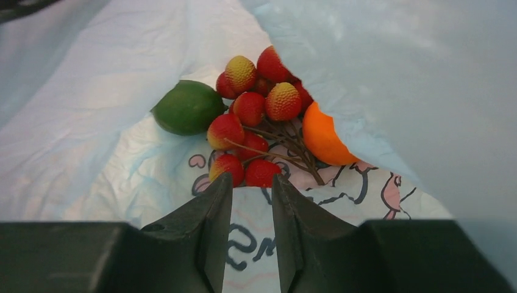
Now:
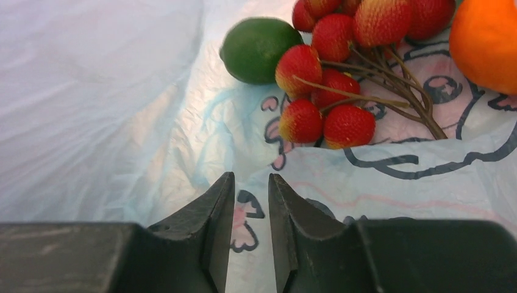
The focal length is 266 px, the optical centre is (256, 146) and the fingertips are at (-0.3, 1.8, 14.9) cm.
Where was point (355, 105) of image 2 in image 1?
[267, 159]
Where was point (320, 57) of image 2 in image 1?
[242, 122]
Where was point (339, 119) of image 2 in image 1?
[257, 170]
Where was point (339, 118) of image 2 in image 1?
[257, 169]
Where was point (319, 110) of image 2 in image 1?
[241, 163]
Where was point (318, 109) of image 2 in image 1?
[240, 162]
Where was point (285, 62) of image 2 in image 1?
[217, 126]
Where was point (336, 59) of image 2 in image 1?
[253, 125]
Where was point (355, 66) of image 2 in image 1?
[268, 133]
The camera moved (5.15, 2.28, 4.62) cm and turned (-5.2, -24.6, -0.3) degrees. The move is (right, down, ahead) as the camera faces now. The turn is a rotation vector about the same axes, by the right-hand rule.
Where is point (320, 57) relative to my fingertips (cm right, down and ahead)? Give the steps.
In image 1: (242, 122)
Lens distortion: small
Without the rotation = (242, 122) rotated by (5.2, 24.6, 0.3) degrees = (362, 95)
Shift in x = 362 - 320 = 42 px
Pixels from centre = 362 - 256 = 106 px
Depth = (focal length * move right - pixels from centre * move ahead) / shift = (266 * 5.15 - 106 * 4.62) / 42 = (1369.9 - 489.72) / 42 = 880.18 / 42 = 21.0 cm
Right of the camera = (x - centre x) * depth / focal length = (320 - 256) * 21.0 / 266 = 5.1 cm
Down from the camera = (y - centre y) * depth / focal length = (57 - 146) * 21.0 / 266 = -7.0 cm
Offset = (right, down, depth) - fingertips = (5.1, -7.0, 21.0) - (-0.3, 1.8, 14.9) = (5.4, -8.8, 6.1) cm
Between the fingers? no
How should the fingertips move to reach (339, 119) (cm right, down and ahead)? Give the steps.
In image 1: (257, 170)
Lens distortion: small
Without the rotation = (257, 170) rotated by (5.2, 24.6, 0.3) degrees = (379, 147)
Shift in x = 379 - 339 = 40 px
Pixels from centre = 379 - 256 = 123 px
Depth = (focal length * move right - pixels from centre * move ahead) / shift = (266 * 5.15 - 123 * 4.62) / 40 = (1369.9 - 568.26) / 40 = 801.64 / 40 = 20.0 cm
Right of the camera = (x - centre x) * depth / focal length = (339 - 256) * 20.0 / 266 = 6.2 cm
Down from the camera = (y - centre y) * depth / focal length = (119 - 146) * 20.0 / 266 = -2.0 cm
Offset = (right, down, depth) - fingertips = (6.2, -2.0, 20.0) - (-0.3, 1.8, 14.9) = (6.5, -3.8, 5.1) cm
Between the fingers? no
